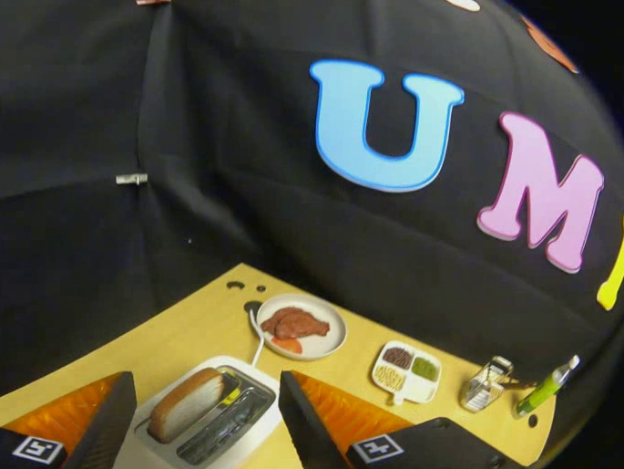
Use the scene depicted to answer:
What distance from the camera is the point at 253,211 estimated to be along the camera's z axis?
0.793m

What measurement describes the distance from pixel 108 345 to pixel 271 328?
0.331m

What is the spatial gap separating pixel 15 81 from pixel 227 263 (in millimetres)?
856

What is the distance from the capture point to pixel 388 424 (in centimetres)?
8.8

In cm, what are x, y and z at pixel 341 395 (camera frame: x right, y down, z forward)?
(1.8, 7.8, 11.3)

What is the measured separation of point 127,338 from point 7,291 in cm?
41.6

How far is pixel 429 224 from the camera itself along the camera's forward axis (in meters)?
0.631

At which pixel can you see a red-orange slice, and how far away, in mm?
[287, 344], 560 mm

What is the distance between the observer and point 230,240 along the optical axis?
2.795 ft

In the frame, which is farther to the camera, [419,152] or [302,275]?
[302,275]

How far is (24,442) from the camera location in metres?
0.033

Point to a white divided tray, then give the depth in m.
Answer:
(406,372), 0.539 m

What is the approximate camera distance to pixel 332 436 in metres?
0.082

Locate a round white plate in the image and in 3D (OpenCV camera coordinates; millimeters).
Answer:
(329, 340), at (49, 254, 604)

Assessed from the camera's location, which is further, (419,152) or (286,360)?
(419,152)

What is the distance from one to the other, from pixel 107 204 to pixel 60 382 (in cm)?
57.6

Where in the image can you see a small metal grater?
(485,384)

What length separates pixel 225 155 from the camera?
2.486ft

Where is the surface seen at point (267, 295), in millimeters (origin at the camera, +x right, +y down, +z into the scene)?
(-107, 172, 722)

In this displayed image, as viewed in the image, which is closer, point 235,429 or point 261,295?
point 235,429

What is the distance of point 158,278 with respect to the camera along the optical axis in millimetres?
895
